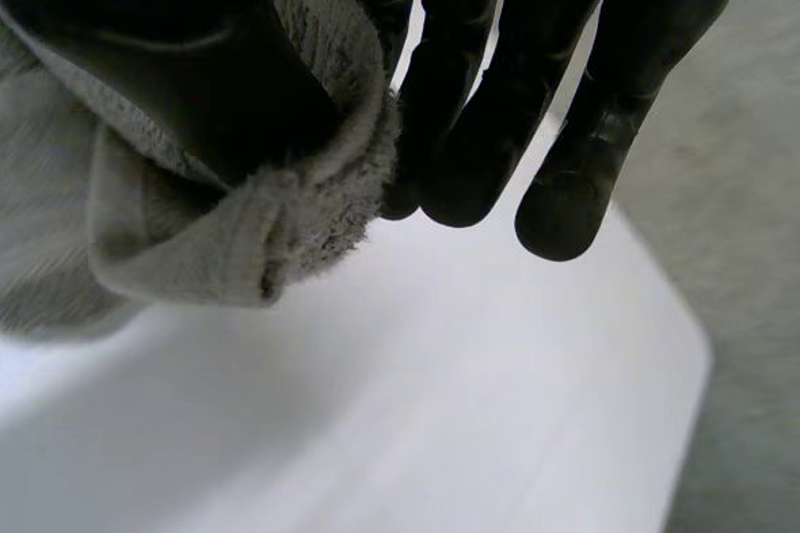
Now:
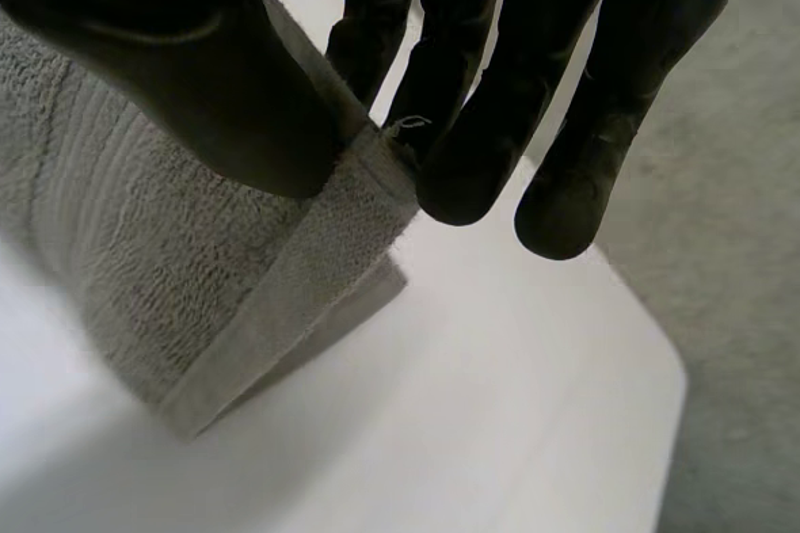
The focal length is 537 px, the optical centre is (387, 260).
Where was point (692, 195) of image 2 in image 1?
[729, 181]
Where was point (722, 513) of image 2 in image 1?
[735, 483]
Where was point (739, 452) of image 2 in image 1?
[757, 428]
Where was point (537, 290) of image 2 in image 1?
[569, 275]
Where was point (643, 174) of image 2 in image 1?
[679, 158]
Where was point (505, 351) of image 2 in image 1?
[536, 337]
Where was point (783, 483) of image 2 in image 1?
[798, 459]
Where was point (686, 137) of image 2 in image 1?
[728, 122]
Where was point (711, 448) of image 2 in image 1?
[730, 423]
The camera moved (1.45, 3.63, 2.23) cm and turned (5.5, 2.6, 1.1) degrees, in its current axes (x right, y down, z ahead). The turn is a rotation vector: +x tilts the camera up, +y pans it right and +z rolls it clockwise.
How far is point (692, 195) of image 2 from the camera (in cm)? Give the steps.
Match in image 1: (729, 181)
Lens distortion: small
With the camera's turn undone = (729, 181) rotated by (-5.5, -2.6, -1.1) degrees = (692, 228)
Parallax in y = 228 - 195 = 33 px
Pixels from centre = 228 - 260 = -32 px
Depth = (focal length * move down - pixels from centre * move ahead) / parallax = (537 * 3.63 - (-32) * 2.23) / 33 = (1949.31 - (-71.36)) / 33 = 2020.67 / 33 = 61.2 cm
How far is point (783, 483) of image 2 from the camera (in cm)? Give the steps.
Match in image 1: (798, 459)
Lens distortion: small
With the camera's turn undone = (798, 459) rotated by (-5.5, -2.6, -1.1) degrees = (780, 504)
Parallax in y = 504 - 483 = 21 px
Pixels from centre = 504 - 260 = 244 px
Depth = (focal length * move down - pixels from centre * move ahead) / parallax = (537 * 3.63 - 244 * 2.23) / 21 = (1949.31 - 544.12) / 21 = 1405.19 / 21 = 66.9 cm
